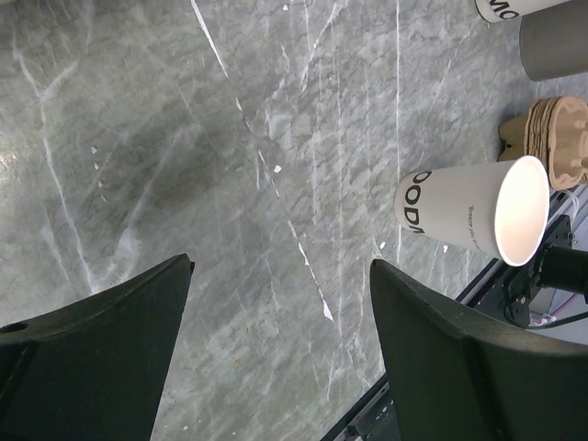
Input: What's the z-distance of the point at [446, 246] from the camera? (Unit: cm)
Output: That's 42.2 cm.
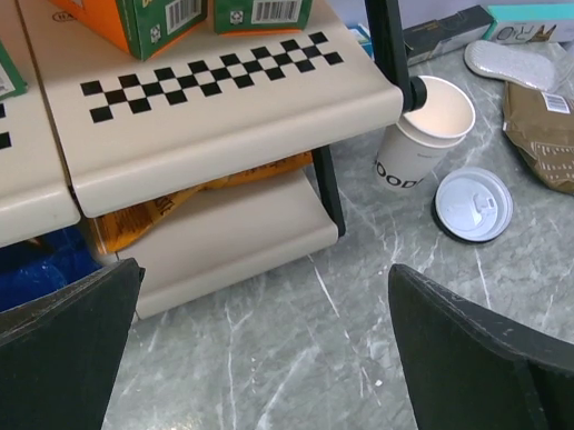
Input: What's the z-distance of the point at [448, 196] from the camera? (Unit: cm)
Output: That's 54.0 cm.
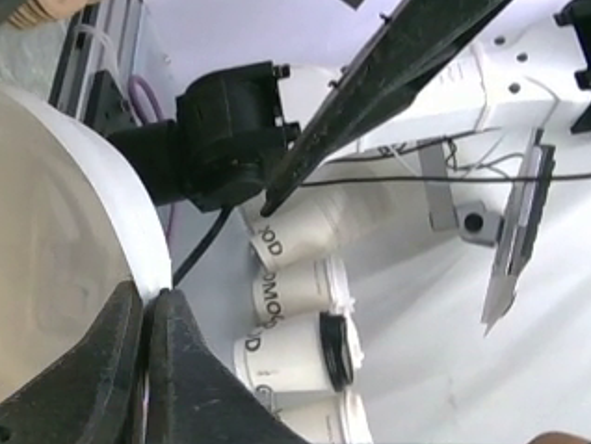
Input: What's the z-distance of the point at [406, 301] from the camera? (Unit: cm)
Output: That's 134.2 cm.
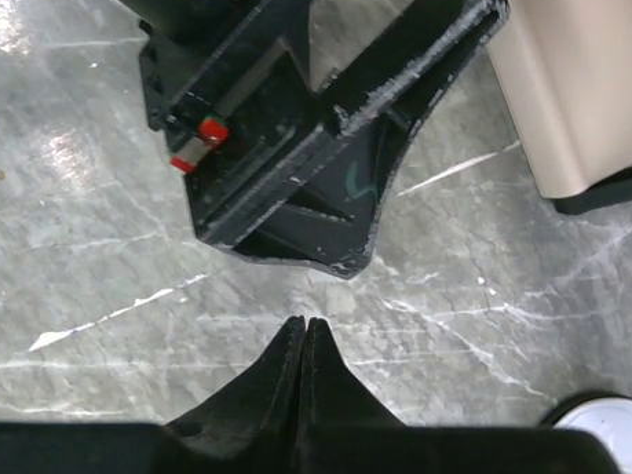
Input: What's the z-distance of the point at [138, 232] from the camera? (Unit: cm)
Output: That's 30.2 cm.
